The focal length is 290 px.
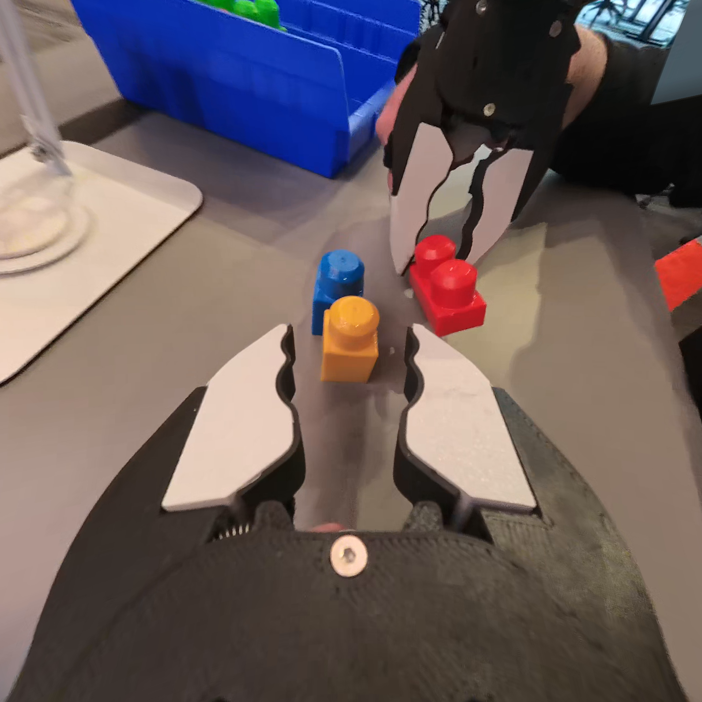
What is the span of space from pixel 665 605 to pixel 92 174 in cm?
50.1

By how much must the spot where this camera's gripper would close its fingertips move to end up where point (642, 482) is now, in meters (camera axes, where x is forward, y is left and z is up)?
(0.046, -0.187, -0.094)

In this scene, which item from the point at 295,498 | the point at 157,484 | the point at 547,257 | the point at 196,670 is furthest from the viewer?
the point at 547,257

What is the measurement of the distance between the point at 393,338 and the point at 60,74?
50.0cm

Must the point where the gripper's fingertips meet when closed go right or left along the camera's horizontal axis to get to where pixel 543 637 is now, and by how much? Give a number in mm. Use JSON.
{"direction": "right", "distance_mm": 27}

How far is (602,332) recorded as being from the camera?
0.250 meters

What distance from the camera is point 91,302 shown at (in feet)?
0.650

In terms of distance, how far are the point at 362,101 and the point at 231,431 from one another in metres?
0.487

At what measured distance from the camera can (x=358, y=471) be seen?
170 millimetres

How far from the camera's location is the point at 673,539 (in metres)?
0.174

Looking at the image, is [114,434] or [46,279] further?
[46,279]

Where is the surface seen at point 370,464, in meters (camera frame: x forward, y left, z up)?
(0.173, -0.011, -0.067)

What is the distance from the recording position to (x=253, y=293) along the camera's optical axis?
0.223 metres

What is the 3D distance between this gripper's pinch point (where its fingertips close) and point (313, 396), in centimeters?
6.5

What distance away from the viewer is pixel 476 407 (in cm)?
8.3

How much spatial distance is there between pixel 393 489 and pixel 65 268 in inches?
10.52

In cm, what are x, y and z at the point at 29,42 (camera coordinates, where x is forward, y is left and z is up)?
(188.9, 206.5, 197.6)

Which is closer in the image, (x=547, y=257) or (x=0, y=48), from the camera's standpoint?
(x=0, y=48)

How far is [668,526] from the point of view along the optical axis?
17.7cm

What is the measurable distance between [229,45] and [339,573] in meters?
0.358

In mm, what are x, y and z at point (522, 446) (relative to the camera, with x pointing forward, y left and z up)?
(72, -42, -23)

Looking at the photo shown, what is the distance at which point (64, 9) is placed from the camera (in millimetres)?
2143

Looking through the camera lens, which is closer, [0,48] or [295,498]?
[295,498]

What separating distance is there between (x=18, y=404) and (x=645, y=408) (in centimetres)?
40.7

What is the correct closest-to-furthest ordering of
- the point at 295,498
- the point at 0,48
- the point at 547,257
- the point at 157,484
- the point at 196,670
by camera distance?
the point at 196,670 → the point at 157,484 → the point at 295,498 → the point at 0,48 → the point at 547,257

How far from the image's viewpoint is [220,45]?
0.243m

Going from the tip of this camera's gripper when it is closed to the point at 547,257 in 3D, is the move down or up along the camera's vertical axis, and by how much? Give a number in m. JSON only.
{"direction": "up", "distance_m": 0.083}
